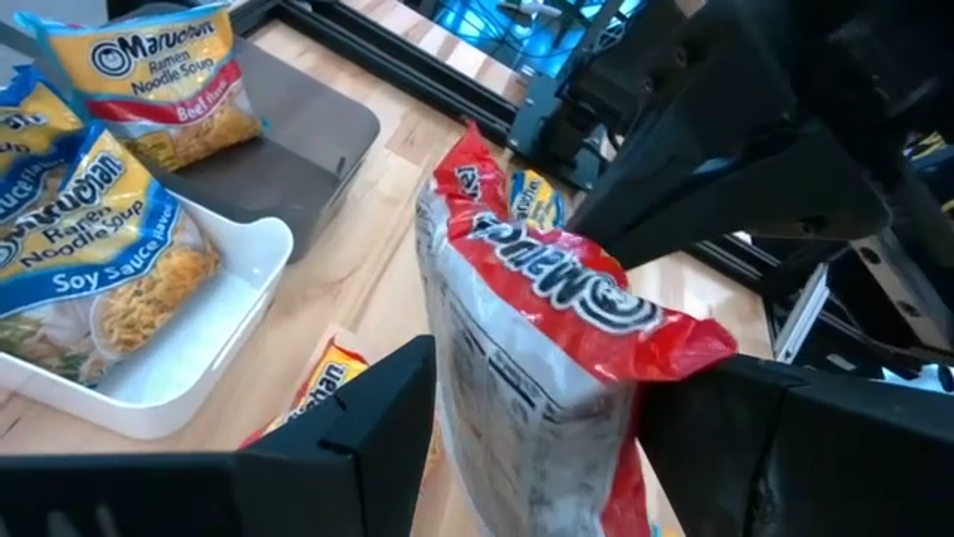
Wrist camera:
Prompt: Tell me how much farther the gripper must advance to line up with the white bin located at 255,305. Round it.
Response: 17 centimetres.

Prompt: The dark grey bin located at 322,134 sits on which side of the fingers, left or right?
Response: Left.

Prompt: Gripper-to-beef packet located at 157,67 alignment offset, please. Round it.
Response: Left 24 centimetres, up 8 centimetres.

Prompt: By how much, and which way, is the white bin located at 255,305 off to the side of the gripper? Round it.
Response: Left 15 centimetres.

Prompt: What is the distance between the camera and the dark grey bin located at 322,134? Round it.
Response: 45 centimetres.

Prompt: How far must the end effector move forward until its tips are level with the beef packet located at 157,67? Round it.
Response: 26 centimetres.

